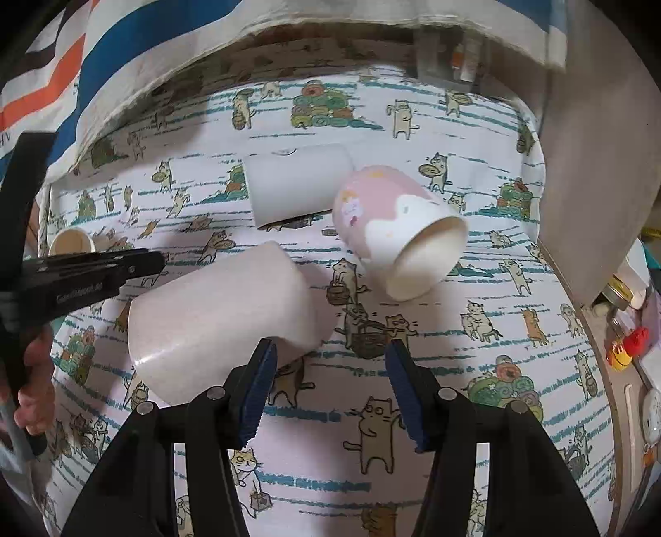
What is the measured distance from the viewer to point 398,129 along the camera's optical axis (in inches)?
10.32

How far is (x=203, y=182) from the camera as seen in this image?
0.317 m

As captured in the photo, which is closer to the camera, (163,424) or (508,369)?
(163,424)

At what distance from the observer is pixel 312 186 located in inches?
9.38

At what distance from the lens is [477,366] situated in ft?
0.521

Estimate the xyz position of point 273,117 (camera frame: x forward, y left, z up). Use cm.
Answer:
(26.2, 7.0, 19.8)

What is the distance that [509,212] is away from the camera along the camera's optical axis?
30.3cm

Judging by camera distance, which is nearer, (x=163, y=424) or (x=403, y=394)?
(x=163, y=424)

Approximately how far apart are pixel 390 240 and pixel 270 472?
0.162 m

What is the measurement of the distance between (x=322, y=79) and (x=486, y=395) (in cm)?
35.1

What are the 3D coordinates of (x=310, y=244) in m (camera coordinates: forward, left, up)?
(0.250, 0.021, 0.034)

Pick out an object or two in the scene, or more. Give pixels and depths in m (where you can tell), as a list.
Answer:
- beige cup [219,318]: 0.113 m
- brown panel [591,145]
- striped cloth [103,62]
- pink-and-white cup [393,231]: 0.156 m

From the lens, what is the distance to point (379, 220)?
166 millimetres

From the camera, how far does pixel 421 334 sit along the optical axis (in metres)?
0.181

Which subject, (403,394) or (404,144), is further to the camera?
(404,144)

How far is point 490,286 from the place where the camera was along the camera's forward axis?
0.210 metres

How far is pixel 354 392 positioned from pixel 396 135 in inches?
11.07

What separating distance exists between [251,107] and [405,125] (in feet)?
0.625
